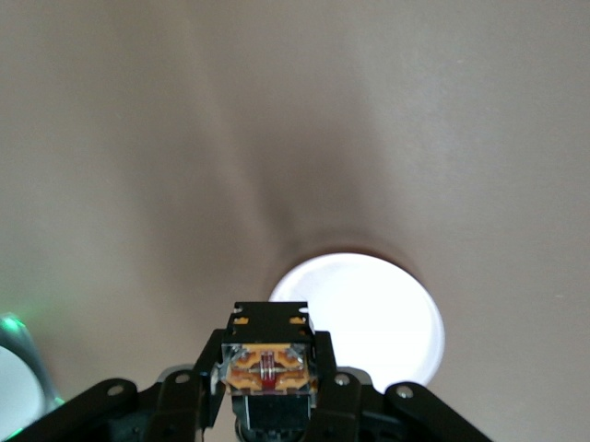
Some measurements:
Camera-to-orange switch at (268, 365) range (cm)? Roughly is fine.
13
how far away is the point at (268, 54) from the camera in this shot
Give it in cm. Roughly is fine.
34
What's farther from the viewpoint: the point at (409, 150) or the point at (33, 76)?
point at (33, 76)
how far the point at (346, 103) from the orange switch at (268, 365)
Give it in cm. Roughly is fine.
27
